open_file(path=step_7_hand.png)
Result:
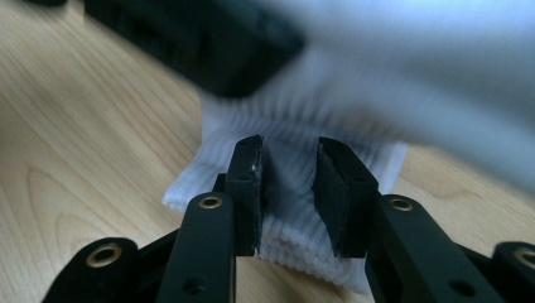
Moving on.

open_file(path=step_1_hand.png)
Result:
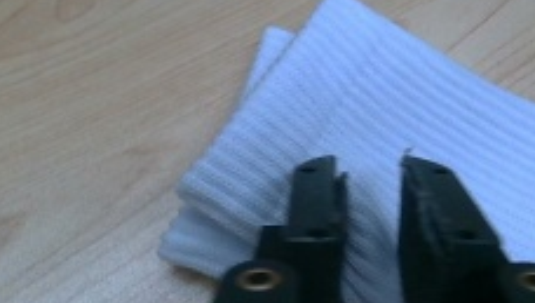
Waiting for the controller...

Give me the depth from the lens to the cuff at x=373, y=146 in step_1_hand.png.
It's 113 mm away.
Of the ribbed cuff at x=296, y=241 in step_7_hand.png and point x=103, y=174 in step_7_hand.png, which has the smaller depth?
The ribbed cuff at x=296, y=241 in step_7_hand.png, by the look of it.
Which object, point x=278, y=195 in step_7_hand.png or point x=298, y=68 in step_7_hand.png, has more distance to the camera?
Point x=278, y=195 in step_7_hand.png sits farther back.
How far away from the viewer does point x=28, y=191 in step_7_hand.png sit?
It's 121 mm away.
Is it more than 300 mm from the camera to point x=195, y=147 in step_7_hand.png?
Nope.
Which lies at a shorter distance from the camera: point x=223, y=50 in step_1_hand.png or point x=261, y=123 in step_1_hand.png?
That's point x=261, y=123 in step_1_hand.png.
